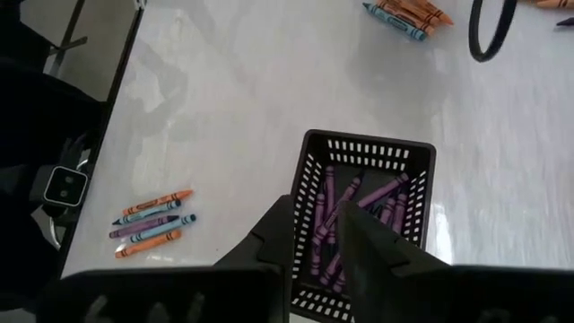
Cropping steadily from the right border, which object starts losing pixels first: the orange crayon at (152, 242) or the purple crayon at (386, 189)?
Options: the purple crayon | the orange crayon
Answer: the purple crayon
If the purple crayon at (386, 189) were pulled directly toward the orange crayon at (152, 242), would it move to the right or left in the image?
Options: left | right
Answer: left
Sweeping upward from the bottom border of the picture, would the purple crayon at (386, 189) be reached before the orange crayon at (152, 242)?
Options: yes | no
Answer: no
